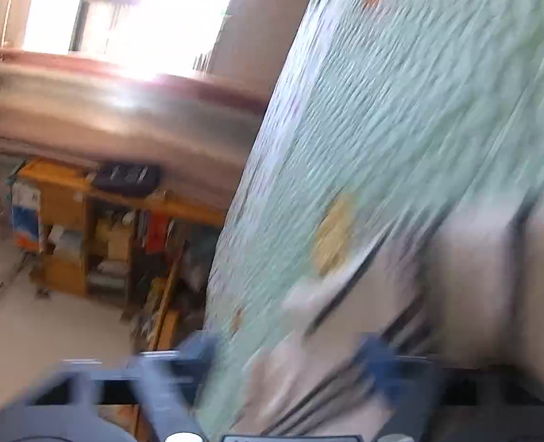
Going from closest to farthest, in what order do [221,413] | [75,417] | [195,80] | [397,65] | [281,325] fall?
[75,417]
[397,65]
[281,325]
[221,413]
[195,80]

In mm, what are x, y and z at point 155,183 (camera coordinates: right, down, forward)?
(-777, -260, 2304)

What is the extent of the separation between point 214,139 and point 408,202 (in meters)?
2.220

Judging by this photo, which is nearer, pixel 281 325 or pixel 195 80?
pixel 281 325

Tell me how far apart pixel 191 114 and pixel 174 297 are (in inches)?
48.26

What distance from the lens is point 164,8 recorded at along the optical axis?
2.248 m

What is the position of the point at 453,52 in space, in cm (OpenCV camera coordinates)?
(10.8, -10.6, 18.2)

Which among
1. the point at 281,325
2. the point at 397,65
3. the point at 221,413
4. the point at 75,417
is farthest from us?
the point at 221,413

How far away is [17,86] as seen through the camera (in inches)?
82.71

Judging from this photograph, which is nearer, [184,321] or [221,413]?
[221,413]

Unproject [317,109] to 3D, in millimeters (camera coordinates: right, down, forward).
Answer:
(69, -173, 534)

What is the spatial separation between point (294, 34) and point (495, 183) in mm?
2264

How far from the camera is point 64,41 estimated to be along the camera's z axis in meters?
2.369

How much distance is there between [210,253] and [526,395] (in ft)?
7.944

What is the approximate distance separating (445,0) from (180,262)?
242.0 centimetres

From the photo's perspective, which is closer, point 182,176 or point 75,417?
point 75,417

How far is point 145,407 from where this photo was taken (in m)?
0.068

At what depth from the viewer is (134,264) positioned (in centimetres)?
251.5

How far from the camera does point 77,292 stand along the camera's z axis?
2.629 meters

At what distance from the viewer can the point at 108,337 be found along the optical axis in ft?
8.104

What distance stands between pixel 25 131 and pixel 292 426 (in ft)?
9.618

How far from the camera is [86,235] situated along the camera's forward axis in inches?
92.68

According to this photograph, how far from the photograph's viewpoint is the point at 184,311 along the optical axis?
239.1cm
